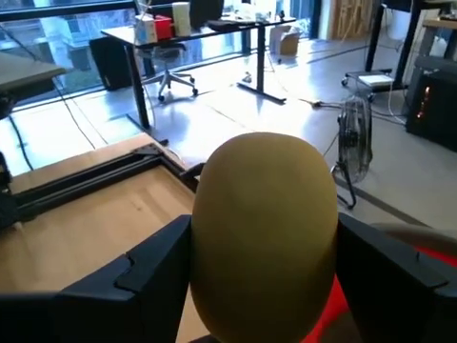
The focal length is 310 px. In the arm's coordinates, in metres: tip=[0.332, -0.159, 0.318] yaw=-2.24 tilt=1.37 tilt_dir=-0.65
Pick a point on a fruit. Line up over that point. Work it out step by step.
Fruit: pixel (264, 229)
Spot straight below the gripper: (266, 224)
Error right in the picture ≈ -0.002 m
Error up in the picture ≈ -0.019 m
Picture right, in the arm's axes = (cos(yaw), sin(yaw)) = (cos(-2.24), sin(-2.24)) = (-0.620, -0.784)
Picture up, in the arm's axes = (-sin(yaw), cos(yaw)) = (0.784, -0.620)
Move = error right × picture right + error up × picture up = -0.002 × (-0.620, -0.784) + (-0.019) × (0.784, -0.620) = (-0.014, 0.013) m
Target = tip + move = (0.332, -0.159) + (-0.014, 0.013) = (0.318, -0.146) m
Length of the move = √((-0.014)² + 0.013²) = 0.019 m
Already lined up (within 0.02 m)? 0.019 < 0.02, so yes
